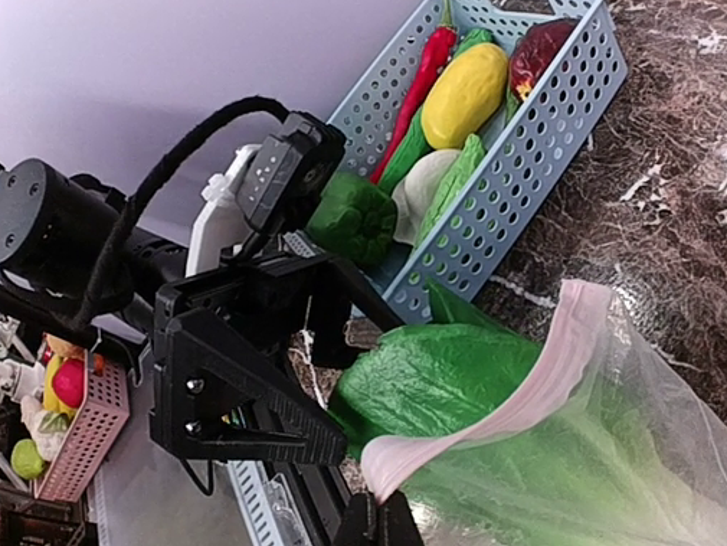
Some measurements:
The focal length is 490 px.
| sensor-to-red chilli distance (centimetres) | 44.4 |
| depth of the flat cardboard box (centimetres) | not visible |
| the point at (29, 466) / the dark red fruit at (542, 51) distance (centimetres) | 92.6 |
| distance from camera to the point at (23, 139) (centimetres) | 52.4 |
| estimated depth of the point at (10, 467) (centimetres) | 268.5 |
